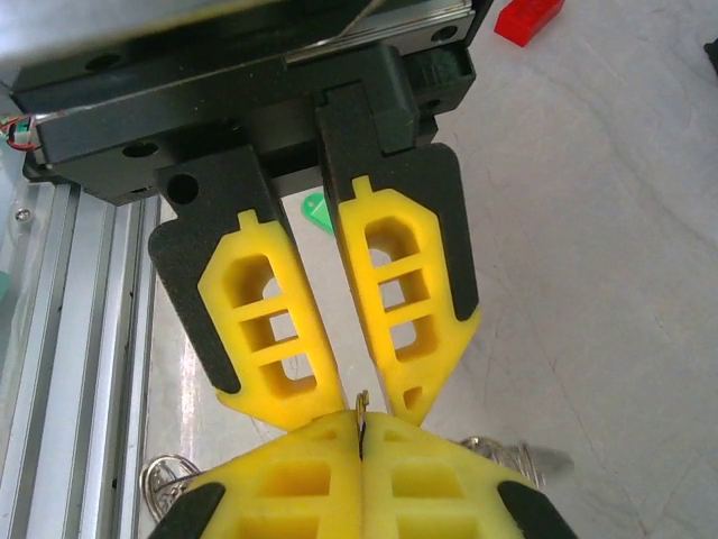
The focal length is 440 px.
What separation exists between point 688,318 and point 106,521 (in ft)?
1.242

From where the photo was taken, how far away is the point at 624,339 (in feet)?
0.929

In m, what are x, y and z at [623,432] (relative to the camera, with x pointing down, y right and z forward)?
(0.097, 0.161, 0.261)

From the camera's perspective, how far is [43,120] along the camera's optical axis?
81 mm

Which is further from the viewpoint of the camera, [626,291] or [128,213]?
[128,213]

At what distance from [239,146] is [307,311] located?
0.130 feet

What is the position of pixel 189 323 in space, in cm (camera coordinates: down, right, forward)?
(1.1, -3.5, 9.2)

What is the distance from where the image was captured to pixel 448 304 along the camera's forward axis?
0.100 m

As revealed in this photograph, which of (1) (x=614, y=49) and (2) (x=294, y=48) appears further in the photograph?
(1) (x=614, y=49)

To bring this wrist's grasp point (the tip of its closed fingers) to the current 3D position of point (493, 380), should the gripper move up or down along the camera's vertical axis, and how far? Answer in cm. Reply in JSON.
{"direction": "down", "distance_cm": 3.3}

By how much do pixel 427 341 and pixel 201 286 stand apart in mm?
53

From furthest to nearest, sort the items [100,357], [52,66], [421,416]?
1. [100,357]
2. [421,416]
3. [52,66]

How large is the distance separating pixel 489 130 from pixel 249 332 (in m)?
0.312

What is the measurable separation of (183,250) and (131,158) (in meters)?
0.022

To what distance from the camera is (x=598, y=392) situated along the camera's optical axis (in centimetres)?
27.0

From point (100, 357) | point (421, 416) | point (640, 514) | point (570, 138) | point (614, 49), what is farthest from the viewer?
point (614, 49)

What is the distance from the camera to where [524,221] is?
31.8cm

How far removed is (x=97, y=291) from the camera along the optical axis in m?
0.298

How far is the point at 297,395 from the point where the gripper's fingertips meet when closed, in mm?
17

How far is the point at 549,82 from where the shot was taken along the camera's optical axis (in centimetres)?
37.0

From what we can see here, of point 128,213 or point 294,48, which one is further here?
point 128,213

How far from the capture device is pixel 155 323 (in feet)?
0.950

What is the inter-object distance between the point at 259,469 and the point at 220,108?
0.066 metres

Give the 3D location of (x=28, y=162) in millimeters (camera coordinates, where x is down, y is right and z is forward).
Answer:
(-82, -244, 328)

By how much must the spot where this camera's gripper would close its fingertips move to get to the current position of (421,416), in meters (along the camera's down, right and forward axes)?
(-0.001, 0.014, 0.011)

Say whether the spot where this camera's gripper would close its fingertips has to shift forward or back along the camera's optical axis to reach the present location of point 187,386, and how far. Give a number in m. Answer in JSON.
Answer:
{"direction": "forward", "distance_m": 0.180}

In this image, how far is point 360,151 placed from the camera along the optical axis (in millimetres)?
90
